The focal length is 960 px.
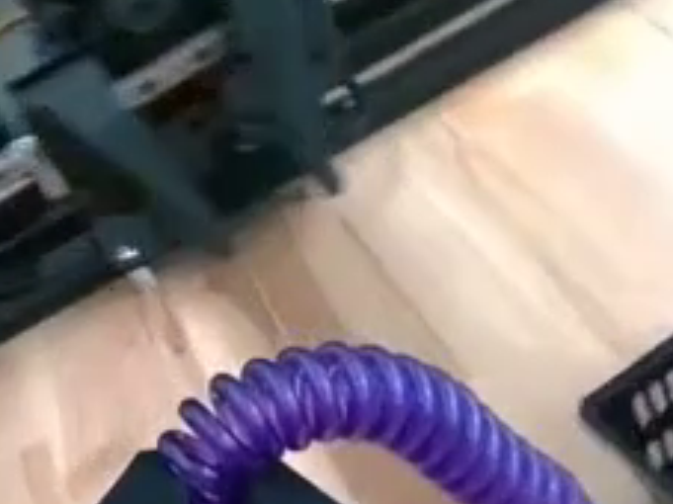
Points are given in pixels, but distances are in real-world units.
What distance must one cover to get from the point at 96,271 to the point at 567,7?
29.4 centimetres

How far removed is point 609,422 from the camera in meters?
0.334

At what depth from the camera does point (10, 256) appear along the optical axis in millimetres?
545

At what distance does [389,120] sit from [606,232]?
0.483ft

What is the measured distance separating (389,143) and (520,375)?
176 millimetres

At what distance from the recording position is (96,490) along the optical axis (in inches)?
17.29

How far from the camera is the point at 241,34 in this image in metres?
0.306

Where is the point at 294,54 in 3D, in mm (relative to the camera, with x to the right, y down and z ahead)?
(-14, -61, 310)

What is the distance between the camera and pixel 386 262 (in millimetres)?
485

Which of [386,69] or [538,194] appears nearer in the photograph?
[538,194]

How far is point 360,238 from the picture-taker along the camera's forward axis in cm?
50.2

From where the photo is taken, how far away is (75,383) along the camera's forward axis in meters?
0.493

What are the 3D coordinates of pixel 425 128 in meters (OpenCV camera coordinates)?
(0.044, -0.065, 0.546)

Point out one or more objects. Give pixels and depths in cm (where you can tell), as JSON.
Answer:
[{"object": "coil", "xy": [206, 487], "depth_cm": 9.5}, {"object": "purple spring keychain", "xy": [422, 428]}]

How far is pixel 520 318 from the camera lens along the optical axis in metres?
0.439

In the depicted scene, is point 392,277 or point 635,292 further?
point 392,277

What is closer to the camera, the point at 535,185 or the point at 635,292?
the point at 635,292

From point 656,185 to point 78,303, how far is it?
297mm
